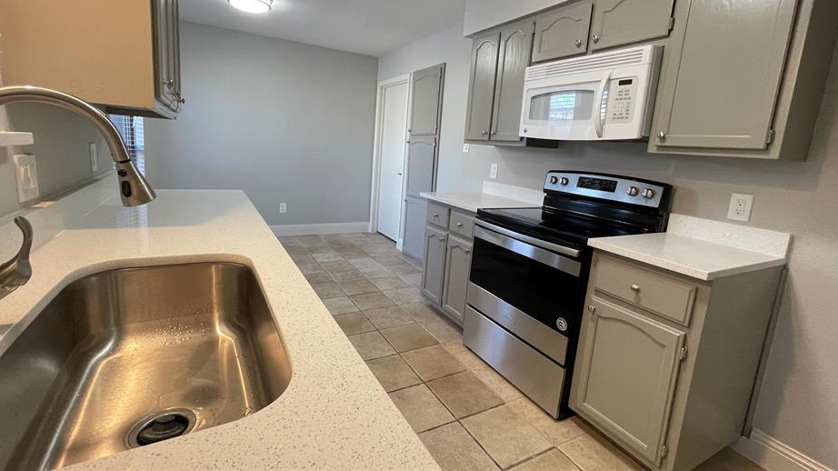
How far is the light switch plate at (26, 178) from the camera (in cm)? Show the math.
Edges: (23, 153), (29, 202)
Real size ≈ 12.9 cm
Size in pixels = √((29 - 23)² + (202 - 153)²) = 49 px
Focal length ≈ 390 px
Depth = focal length × real size / size in pixels = 390 × 12.9 / 49 = 102.7 cm
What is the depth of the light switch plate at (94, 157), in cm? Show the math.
Edges: (93, 143), (94, 171)
Real size ≈ 13.2 cm
Size in pixels = √((94 - 93)² + (171 - 143)²) = 28 px
Depth = focal length × real size / size in pixels = 390 × 13.2 / 28 = 183.9 cm
